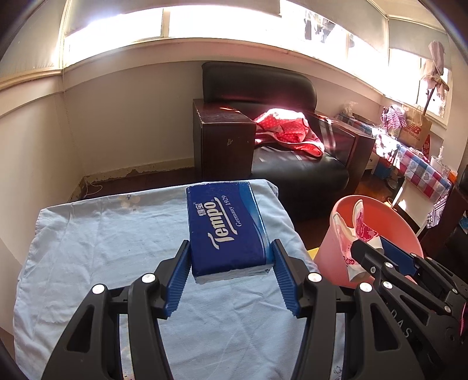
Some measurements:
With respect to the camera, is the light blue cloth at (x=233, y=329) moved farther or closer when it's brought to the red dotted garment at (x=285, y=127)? Farther
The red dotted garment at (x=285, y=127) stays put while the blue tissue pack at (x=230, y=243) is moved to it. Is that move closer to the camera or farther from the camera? Farther
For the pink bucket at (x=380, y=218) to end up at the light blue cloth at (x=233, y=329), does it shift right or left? Left
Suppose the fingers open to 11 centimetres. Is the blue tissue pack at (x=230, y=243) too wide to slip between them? No
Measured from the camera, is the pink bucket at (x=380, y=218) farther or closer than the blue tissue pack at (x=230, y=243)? Farther
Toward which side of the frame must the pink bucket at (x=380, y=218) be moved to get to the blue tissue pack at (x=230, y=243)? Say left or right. Left
